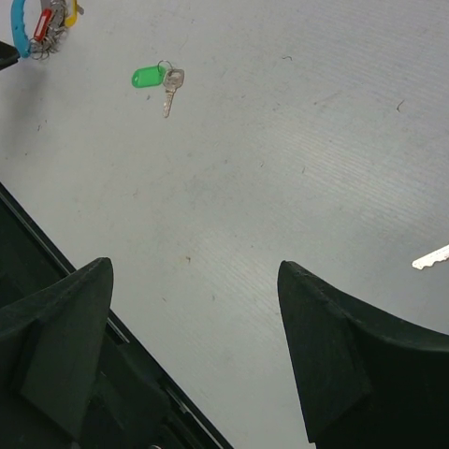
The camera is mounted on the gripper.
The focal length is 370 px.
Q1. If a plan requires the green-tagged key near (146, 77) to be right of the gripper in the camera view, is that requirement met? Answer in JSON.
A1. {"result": "no"}

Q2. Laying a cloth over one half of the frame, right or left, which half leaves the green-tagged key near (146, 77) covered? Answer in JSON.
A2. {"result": "left"}

